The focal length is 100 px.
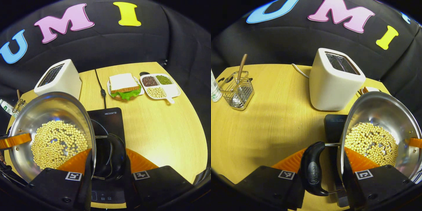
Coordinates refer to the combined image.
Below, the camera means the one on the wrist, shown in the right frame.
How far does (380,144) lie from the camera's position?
0.174 m

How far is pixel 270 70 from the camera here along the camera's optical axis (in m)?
0.406

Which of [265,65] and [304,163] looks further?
[265,65]

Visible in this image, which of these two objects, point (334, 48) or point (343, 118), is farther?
point (334, 48)

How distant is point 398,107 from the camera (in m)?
0.183

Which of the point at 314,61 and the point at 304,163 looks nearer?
the point at 304,163

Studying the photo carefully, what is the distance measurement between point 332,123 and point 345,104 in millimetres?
99

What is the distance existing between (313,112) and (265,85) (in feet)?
0.782

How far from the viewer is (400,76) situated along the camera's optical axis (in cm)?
59.6

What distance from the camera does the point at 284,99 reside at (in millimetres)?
315

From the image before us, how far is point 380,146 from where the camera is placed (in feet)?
0.553

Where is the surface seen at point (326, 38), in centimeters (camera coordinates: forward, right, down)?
(42.0, 4.5, -46.0)

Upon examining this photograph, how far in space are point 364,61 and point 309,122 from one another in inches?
26.37

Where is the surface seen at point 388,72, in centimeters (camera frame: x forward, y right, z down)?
(69.1, 71.9, -39.0)

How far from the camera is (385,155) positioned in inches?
5.95

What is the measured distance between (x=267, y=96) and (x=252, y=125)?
13.2 centimetres

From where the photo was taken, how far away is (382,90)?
1.746 ft
